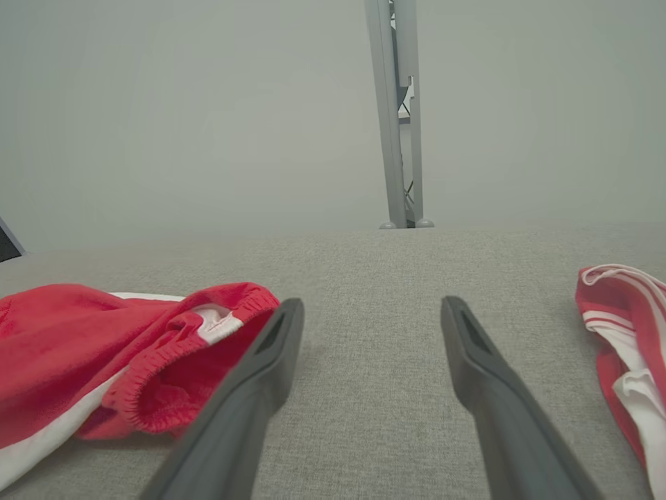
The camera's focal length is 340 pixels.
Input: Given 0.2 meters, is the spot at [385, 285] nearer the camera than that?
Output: no
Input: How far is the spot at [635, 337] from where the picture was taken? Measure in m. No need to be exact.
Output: roughly 0.17 meters
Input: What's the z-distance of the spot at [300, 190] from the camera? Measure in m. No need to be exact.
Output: roughly 0.73 meters
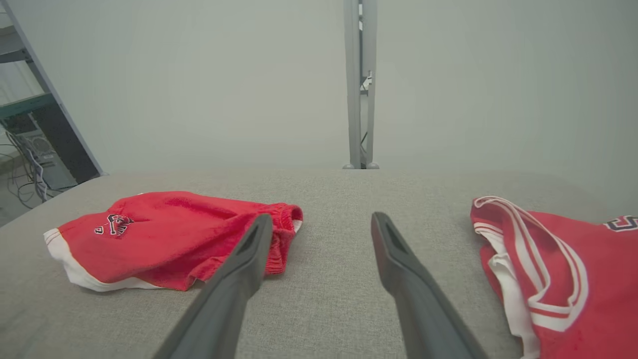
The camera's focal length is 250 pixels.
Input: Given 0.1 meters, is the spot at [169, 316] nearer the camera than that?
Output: no
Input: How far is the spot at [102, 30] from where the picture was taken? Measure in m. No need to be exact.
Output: roughly 0.71 meters
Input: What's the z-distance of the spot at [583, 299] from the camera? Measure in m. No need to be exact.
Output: roughly 0.17 meters
